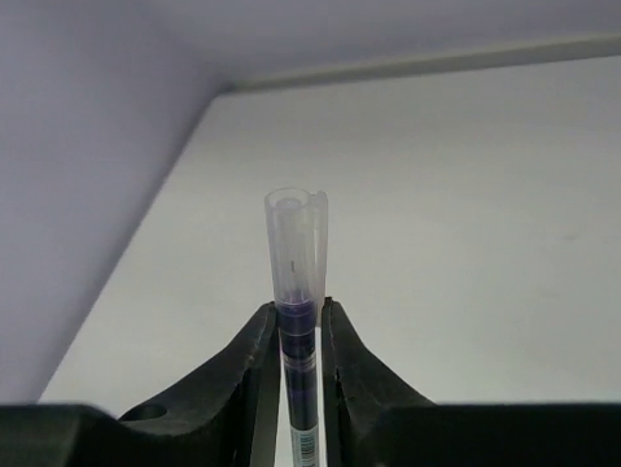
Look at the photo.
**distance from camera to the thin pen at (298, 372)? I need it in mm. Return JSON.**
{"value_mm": 142}

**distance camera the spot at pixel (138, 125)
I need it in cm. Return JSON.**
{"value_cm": 81.4}

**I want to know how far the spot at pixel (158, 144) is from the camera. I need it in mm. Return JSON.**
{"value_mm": 843}

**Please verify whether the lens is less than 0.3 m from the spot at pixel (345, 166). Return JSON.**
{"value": false}

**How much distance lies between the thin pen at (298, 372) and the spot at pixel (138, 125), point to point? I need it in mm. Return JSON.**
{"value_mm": 753}

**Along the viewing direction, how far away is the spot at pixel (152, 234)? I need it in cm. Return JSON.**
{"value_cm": 79.3}

